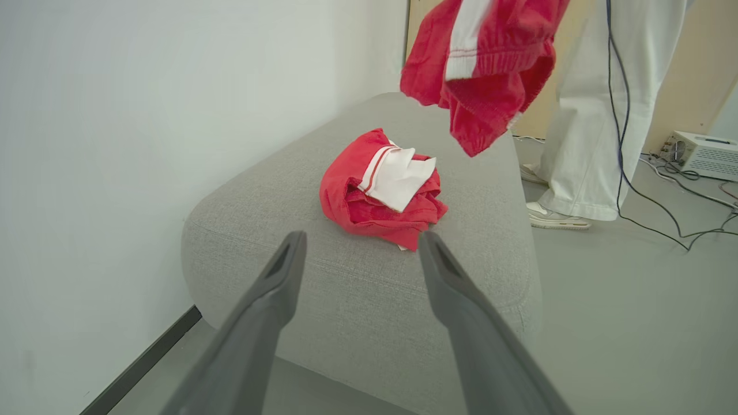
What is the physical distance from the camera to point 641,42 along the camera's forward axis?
1.984 ft

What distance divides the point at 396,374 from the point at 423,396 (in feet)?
0.143

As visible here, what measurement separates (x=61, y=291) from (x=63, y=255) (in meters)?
0.054

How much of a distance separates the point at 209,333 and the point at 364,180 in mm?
514

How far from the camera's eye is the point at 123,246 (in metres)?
0.440

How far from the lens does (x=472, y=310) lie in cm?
6.9

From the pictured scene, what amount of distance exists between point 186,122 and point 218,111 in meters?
0.074

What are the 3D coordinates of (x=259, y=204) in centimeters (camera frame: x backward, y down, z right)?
(-41.3, 0.6, -15.8)

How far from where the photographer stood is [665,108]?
138.6cm

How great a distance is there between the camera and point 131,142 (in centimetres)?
41.6

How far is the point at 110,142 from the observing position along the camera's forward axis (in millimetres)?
389

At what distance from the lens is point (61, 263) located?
0.362 metres

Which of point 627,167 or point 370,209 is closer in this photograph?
point 370,209

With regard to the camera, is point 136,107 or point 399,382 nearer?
point 399,382

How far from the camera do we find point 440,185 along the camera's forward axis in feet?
1.472

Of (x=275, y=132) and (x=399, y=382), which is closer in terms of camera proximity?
(x=399, y=382)

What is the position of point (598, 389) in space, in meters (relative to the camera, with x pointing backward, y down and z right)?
(-0.515, 0.364, 0.442)
